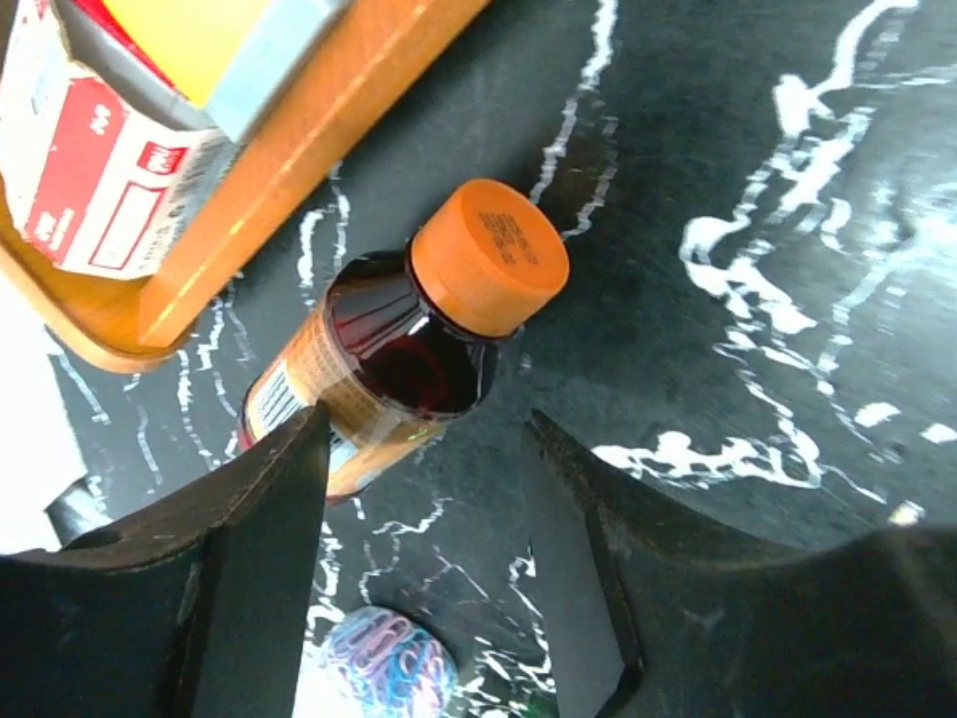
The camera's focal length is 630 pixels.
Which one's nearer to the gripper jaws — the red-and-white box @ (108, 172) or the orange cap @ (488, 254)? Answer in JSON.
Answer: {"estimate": "orange cap"}
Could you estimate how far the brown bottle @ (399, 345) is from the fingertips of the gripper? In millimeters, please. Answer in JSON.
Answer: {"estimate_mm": 33}
